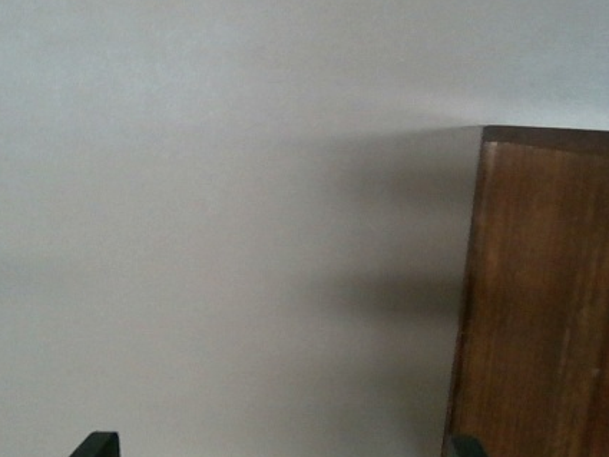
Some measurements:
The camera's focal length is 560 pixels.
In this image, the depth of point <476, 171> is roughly 45.7 centimetres.
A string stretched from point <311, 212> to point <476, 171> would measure 14.0 centimetres.
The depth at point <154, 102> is 44.5 centimetres.
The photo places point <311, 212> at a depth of 46.2 centimetres.
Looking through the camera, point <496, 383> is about 39.1 centimetres away.
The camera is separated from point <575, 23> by 43.7 centimetres.
